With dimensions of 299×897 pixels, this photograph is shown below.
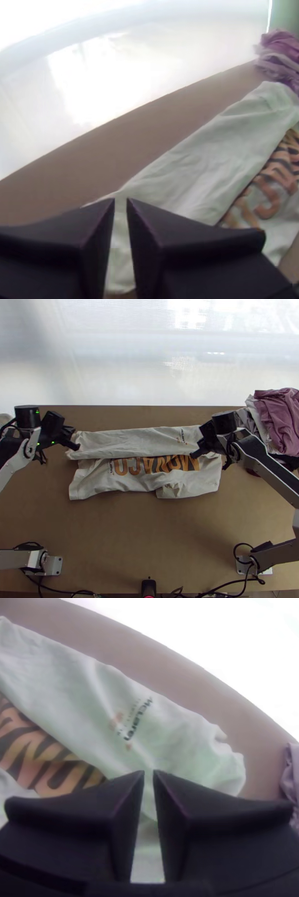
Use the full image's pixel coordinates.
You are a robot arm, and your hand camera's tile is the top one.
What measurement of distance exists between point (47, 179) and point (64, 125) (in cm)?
20.4

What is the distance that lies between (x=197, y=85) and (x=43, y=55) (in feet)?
1.31

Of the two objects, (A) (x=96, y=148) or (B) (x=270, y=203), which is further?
(A) (x=96, y=148)

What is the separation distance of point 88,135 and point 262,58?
665 millimetres

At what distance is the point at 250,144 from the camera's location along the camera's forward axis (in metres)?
0.34

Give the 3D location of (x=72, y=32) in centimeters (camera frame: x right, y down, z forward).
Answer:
(-16.6, -27.5, 35.7)

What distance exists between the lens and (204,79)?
1.711ft

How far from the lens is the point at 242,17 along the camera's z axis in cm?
63.8

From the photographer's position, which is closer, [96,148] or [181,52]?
[96,148]

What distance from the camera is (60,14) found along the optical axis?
1.015 ft

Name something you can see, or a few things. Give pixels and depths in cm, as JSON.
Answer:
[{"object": "shirt", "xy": [210, 160], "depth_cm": 32.3}]

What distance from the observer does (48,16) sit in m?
0.30

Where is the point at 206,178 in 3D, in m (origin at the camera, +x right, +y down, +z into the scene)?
(0.092, 0.045, 0.295)

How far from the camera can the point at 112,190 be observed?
12.12 inches

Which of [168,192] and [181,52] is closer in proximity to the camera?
[168,192]

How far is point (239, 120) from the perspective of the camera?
36.3cm

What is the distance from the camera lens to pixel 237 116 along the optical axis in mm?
366

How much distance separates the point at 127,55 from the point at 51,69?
20.7 cm
